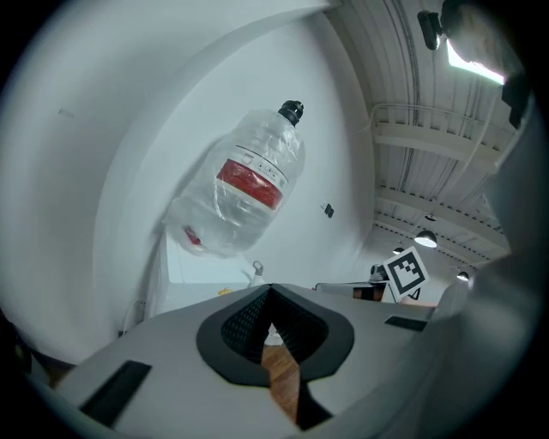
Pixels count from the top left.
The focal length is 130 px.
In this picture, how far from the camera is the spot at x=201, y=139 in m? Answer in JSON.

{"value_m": 0.384}

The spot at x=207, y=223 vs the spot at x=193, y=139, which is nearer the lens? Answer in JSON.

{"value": "spot at x=207, y=223"}

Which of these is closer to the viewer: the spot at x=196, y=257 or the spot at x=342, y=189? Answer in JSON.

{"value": "spot at x=196, y=257"}

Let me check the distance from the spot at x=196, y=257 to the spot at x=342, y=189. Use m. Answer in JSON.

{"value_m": 1.510}

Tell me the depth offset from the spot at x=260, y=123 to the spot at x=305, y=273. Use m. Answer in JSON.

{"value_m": 1.119}

